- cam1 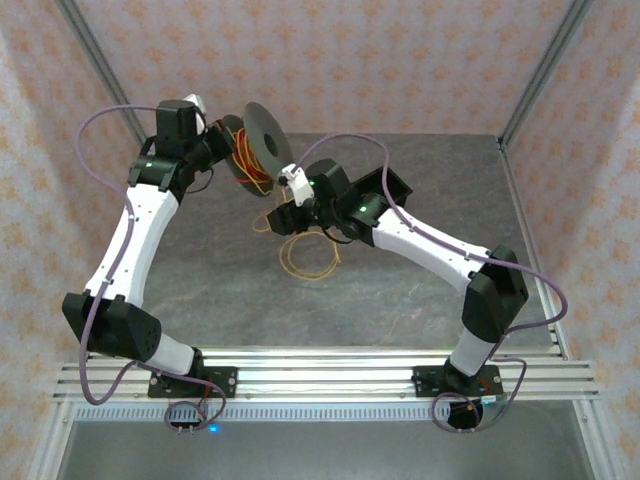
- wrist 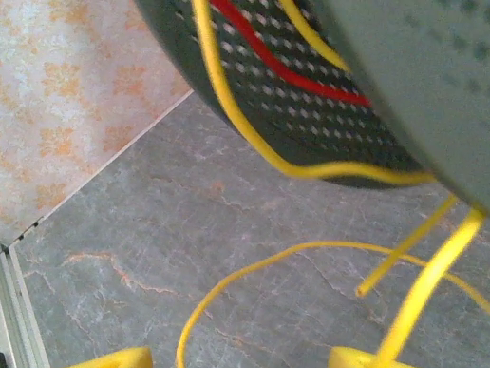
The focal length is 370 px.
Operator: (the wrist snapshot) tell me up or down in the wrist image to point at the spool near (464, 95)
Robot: Up
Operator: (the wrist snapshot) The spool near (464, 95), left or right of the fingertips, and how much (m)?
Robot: Right: 0.034 metres
